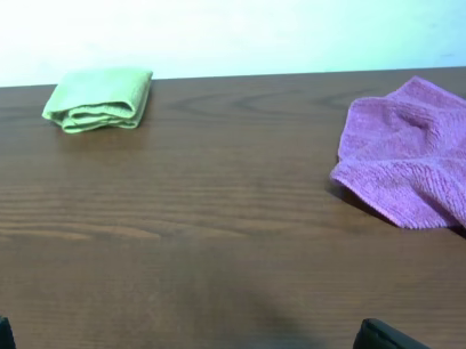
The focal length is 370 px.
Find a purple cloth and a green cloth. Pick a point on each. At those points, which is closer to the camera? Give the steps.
Purple cloth: pixel (411, 177), depth ≈ 32.2 cm
Green cloth: pixel (97, 100), depth ≈ 45.2 cm
Compare the depths: 32.2 < 45.2
Closer: purple cloth
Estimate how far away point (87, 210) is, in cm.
36.2
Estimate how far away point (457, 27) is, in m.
0.548
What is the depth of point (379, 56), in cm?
57.7
